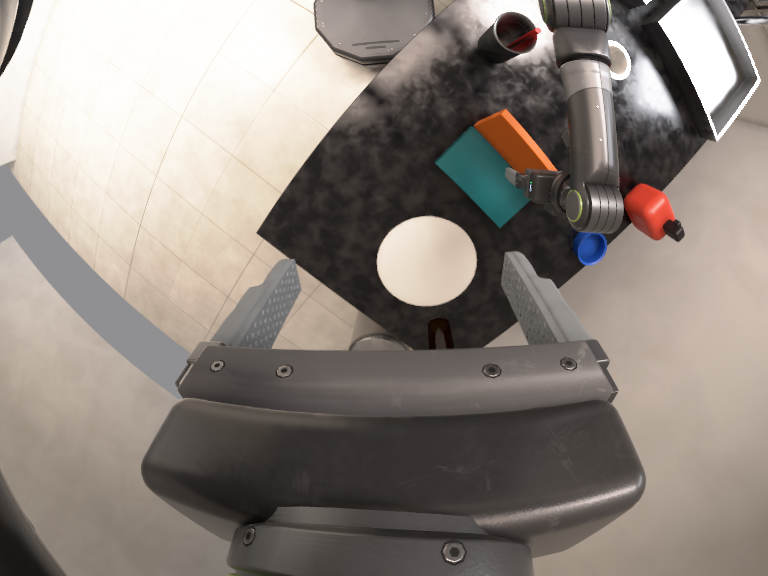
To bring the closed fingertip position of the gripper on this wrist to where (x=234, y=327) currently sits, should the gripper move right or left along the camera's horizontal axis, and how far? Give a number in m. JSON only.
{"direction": "left", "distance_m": 0.066}

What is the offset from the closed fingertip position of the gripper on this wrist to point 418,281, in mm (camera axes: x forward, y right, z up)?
(657, 83, 8)

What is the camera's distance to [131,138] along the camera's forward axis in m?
1.439

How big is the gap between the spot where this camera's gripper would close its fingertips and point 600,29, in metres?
0.423

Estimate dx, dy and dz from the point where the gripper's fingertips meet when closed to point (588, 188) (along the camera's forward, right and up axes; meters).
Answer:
(0.146, 0.240, 0.112)

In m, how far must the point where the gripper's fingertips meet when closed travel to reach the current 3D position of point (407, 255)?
0.626

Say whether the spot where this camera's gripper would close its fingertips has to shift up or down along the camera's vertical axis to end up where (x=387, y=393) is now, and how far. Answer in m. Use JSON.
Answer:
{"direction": "down", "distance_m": 0.032}

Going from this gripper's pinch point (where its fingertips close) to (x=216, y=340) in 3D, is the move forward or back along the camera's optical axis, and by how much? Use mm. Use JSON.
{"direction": "back", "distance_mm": 59}

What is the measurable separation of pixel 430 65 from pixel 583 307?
4.148 feet

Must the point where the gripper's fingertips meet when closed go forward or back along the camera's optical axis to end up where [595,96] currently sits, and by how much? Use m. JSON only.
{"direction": "forward", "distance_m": 0.103}

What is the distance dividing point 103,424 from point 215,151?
2876 mm

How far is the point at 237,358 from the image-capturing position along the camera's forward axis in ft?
0.255

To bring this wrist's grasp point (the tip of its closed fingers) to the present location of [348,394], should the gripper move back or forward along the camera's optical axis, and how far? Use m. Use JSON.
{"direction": "back", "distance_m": 0.097}

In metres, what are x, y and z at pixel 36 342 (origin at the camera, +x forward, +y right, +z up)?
(1.780, -3.707, -0.581)

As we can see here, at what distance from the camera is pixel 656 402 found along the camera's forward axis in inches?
28.79

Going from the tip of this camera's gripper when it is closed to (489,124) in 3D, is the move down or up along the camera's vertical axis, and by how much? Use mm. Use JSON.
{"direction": "up", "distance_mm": 314}

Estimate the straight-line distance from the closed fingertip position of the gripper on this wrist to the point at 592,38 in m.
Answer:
0.402

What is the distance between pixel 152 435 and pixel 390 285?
326.1 centimetres

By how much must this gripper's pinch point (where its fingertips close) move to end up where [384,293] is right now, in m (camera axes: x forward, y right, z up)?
(0.694, -0.007, -0.024)

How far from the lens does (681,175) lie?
41.15 inches
